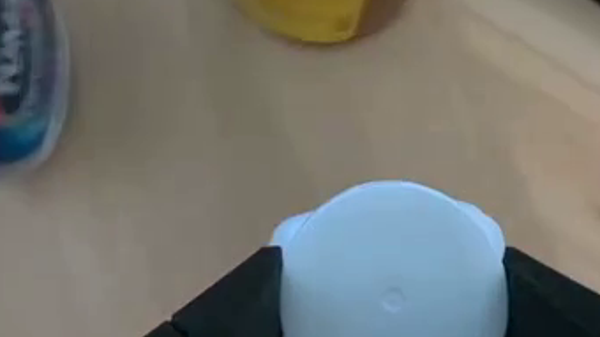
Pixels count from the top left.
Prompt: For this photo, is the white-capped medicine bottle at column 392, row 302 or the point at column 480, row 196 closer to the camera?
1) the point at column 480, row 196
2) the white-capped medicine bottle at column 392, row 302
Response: 2

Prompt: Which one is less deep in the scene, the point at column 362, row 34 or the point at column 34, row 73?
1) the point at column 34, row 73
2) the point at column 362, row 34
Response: 1

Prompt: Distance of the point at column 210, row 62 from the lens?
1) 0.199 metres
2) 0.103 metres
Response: 1

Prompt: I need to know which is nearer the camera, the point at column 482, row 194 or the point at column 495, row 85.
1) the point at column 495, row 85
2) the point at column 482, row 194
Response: 2

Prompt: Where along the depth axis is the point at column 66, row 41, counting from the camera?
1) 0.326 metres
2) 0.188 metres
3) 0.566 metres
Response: 2

